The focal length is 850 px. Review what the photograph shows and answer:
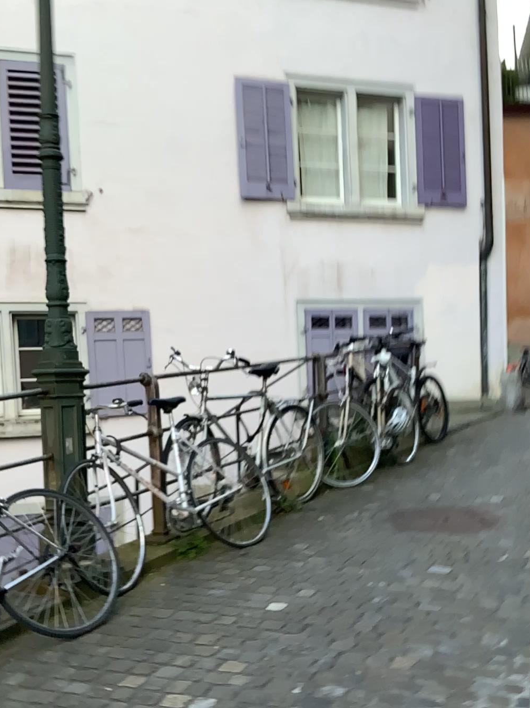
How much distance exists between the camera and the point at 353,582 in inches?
156

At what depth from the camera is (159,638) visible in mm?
3389

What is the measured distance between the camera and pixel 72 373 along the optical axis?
410 centimetres

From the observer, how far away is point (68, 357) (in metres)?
4.12

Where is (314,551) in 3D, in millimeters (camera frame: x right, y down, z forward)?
(266, 1073, 4544)

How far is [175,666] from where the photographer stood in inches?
122

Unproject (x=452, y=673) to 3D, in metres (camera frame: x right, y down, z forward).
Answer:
(0.67, 1.14, 2.93)

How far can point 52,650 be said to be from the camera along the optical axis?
10.9 feet

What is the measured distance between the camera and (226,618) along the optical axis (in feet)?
11.8

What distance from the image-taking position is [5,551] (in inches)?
134

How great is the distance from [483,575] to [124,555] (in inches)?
73.6

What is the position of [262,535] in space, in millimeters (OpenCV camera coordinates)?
(-15, 1063, 4912)

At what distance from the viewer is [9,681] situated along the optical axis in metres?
3.04
